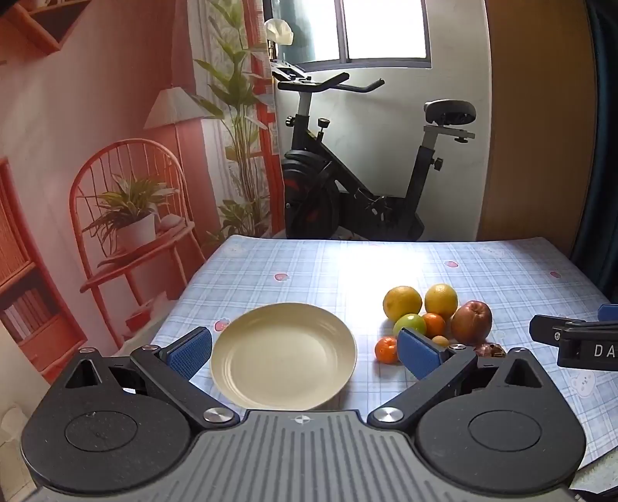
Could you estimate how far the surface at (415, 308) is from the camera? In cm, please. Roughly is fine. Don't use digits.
forty centimetres
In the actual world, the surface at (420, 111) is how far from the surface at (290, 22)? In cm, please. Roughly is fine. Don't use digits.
one hundred seven centimetres
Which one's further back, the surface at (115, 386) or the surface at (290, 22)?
the surface at (290, 22)
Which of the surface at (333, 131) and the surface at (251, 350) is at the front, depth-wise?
the surface at (251, 350)
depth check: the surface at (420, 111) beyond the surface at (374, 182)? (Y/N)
N
